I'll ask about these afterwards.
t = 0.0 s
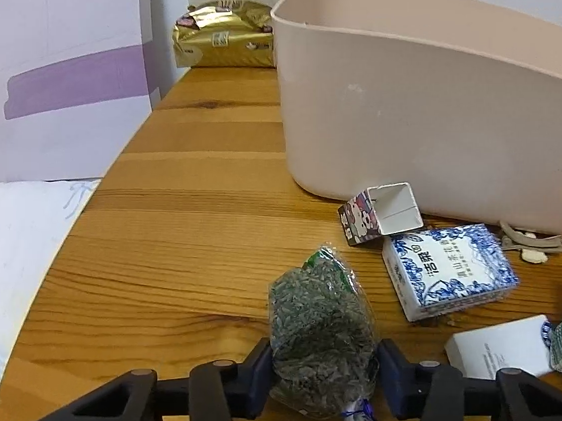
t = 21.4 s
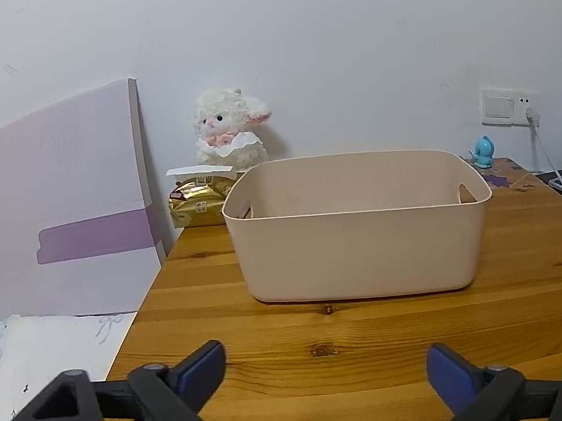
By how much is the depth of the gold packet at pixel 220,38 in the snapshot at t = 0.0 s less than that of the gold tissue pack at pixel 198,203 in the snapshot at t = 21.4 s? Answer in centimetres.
25.5 cm

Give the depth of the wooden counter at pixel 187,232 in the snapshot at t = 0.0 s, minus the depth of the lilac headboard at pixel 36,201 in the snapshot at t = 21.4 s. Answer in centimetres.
-48.6 cm

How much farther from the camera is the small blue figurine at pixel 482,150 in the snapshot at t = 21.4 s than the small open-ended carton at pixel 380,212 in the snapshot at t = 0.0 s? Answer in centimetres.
58.6 cm

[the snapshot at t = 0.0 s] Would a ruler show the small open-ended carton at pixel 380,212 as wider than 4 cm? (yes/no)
no

